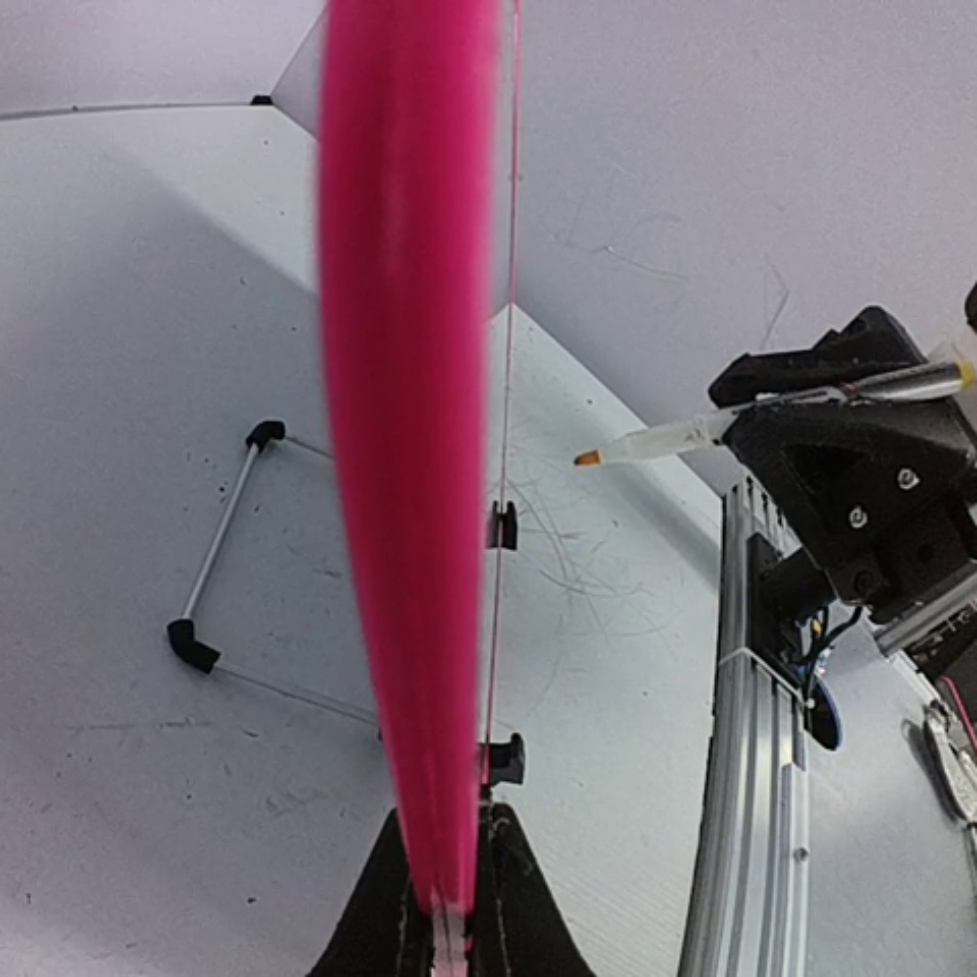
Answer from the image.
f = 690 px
Want the marker near (933,381) closer to the image centre? Push it from which side, left or right?
right
Pushing it away from the image centre, which direction does the marker near (933,381) go: left or right?
right
Assuming the marker near (933,381) and the pink bar near (408,585) were identical in real size, which would cover fewer pixels, the marker near (933,381) or the pink bar near (408,585)?
the marker
